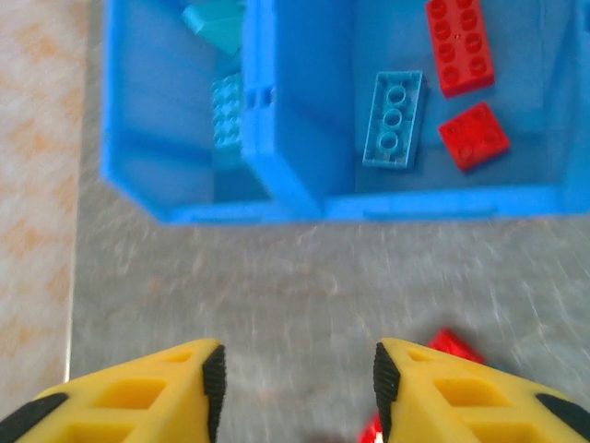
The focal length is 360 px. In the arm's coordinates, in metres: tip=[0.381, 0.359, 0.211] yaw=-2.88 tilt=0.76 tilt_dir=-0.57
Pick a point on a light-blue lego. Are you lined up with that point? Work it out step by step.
Light-blue lego: pixel (400, 91)
Where the gripper would land if lowered straight down: (445, 286)
Offset right in the picture ≈ -0.020 m
Offset up in the picture ≈ 0.135 m
Picture right, in the arm's axes = (cos(yaw), sin(yaw)) = (cos(-2.88), sin(-2.88)) = (-0.966, -0.259)
Picture up, in the arm's axes = (-sin(yaw), cos(yaw)) = (0.259, -0.966)
Move = offset right * picture right + offset up * picture up = -0.020 * (-0.966, -0.259) + 0.135 * (0.259, -0.966) = (0.054, -0.125) m
New position = tip + move = (0.381, 0.359) + (0.054, -0.125) = (0.435, 0.234) m
Distance to move = sqrt(0.054^2 + (-0.125)^2) = 0.136 m
Lined up (within 0.02 m)? 0.136 >= 0.02, so no
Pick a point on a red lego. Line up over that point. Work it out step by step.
Red lego: pixel (455, 20)
Where the gripper would land if lowered straight down: (445, 286)
Offset right in the picture ≈ 0.018 m
Offset up in the picture ≈ 0.174 m
Picture right, in the arm's axes = (cos(yaw), sin(yaw)) = (cos(-2.88), sin(-2.88)) = (-0.966, -0.259)
Picture up, in the arm's axes = (-sin(yaw), cos(yaw)) = (0.259, -0.966)
Move = offset right * picture right + offset up * picture up = 0.018 * (-0.966, -0.259) + 0.174 * (0.259, -0.966) = (0.028, -0.173) m
New position = tip + move = (0.381, 0.359) + (0.028, -0.173) = (0.409, 0.186) m
Distance to move = sqrt(0.028^2 + (-0.173)^2) = 0.175 m
Lined up before the move (within 0.02 m)? 0.175 >= 0.02, so no
